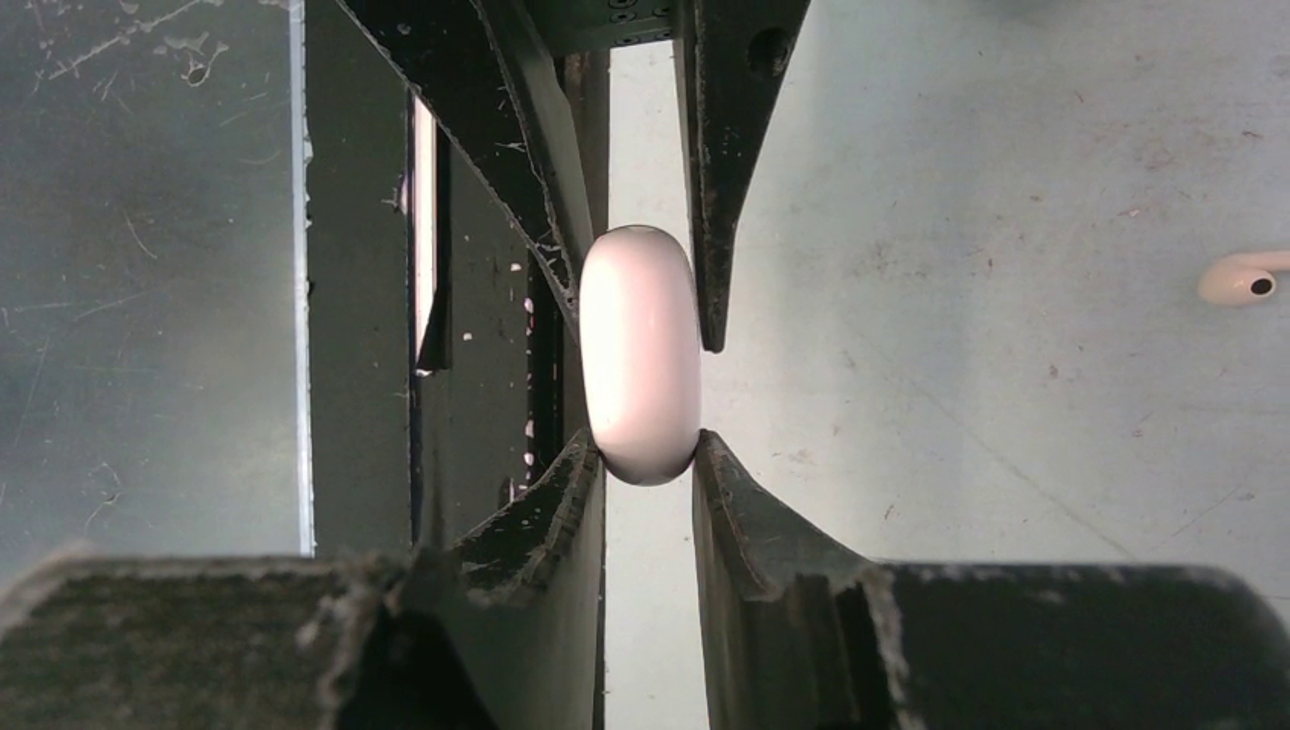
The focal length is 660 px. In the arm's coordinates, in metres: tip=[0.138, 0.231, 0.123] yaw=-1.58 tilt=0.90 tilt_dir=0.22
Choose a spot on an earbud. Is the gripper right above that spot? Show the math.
Earbud: at (1240, 282)
Going straight down, the gripper lands at: (647, 444)
Offset right in the picture ≈ 0.159 m
Offset up in the picture ≈ 0.039 m
Picture right, in the arm's axes = (cos(yaw), sin(yaw)) = (cos(-1.58), sin(-1.58)) = (-0.009, -1.000)
Picture up, in the arm's axes = (-sin(yaw), cos(yaw)) = (1.000, -0.009)
Move = offset right × picture right + offset up × picture up = 0.159 × (-0.009, -1.000) + 0.039 × (1.000, -0.009) = (0.038, -0.159) m
Goal = tip + move = (0.138, 0.231) + (0.038, -0.159) = (0.176, 0.072) m
Length of the move = √(0.038² + (-0.159)²) = 0.163 m
Lined up (within 0.02 m)? 0.163 ≥ 0.02, so no
